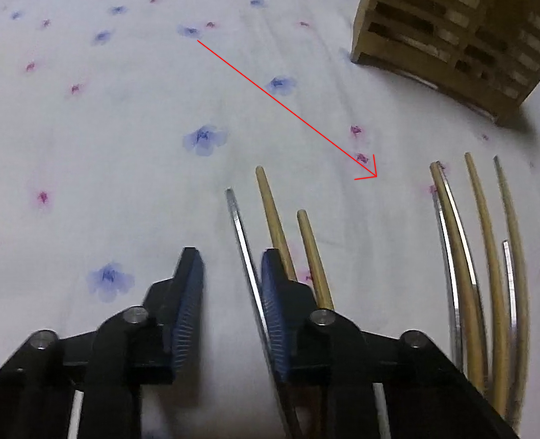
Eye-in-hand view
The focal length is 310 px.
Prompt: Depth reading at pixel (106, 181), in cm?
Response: roughly 13.0 centimeters

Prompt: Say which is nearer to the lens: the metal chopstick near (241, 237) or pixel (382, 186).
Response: the metal chopstick near (241, 237)

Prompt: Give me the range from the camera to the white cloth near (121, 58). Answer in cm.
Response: roughly 16.1 centimeters

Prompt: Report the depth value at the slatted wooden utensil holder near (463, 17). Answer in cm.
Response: roughly 13.5 centimeters

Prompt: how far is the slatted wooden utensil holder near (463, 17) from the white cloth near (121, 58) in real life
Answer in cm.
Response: roughly 21.7 centimeters

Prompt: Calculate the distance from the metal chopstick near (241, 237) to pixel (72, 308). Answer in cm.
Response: roughly 7.8 centimeters

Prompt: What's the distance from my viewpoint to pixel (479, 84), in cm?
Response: roughly 17.3 centimeters

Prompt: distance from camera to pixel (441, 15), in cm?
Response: roughly 14.0 centimeters

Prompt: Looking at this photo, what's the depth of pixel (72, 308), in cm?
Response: roughly 10.7 centimeters

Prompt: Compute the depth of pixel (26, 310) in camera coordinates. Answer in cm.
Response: roughly 10.1 centimeters

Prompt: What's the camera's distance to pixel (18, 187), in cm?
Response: roughly 11.9 centimeters

